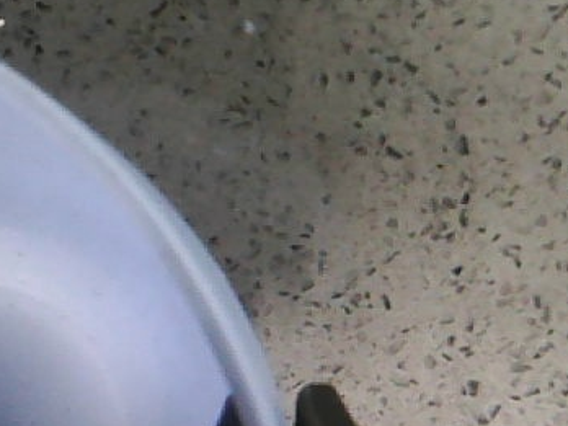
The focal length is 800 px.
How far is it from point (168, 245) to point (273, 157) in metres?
0.033

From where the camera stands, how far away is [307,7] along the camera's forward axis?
0.502ft

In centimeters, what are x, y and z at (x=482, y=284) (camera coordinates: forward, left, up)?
(15.0, -3.7, -1.4)

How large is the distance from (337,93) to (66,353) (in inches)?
2.77

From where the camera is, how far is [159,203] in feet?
0.503

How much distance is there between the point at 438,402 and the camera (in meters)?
0.152

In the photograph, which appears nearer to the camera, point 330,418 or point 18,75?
point 330,418

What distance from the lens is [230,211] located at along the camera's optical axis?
156 mm

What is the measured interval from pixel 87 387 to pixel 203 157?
0.049m

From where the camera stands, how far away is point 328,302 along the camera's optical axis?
15.5 centimetres

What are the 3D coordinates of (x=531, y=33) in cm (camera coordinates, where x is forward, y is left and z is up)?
(14.7, -4.5, 3.3)

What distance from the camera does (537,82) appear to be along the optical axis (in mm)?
147

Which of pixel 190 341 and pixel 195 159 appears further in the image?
pixel 195 159

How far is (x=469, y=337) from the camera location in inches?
5.95

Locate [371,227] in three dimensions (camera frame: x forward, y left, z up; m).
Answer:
(0.153, -0.017, -0.003)

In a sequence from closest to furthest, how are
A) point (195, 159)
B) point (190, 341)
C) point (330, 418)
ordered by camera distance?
1. point (330, 418)
2. point (190, 341)
3. point (195, 159)

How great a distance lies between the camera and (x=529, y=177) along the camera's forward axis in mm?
148

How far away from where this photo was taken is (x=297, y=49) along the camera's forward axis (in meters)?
0.153

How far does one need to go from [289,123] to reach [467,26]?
0.037 m

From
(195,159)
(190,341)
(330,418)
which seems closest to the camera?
(330,418)

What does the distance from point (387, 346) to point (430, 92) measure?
1.93 inches

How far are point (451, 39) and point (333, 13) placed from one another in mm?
23
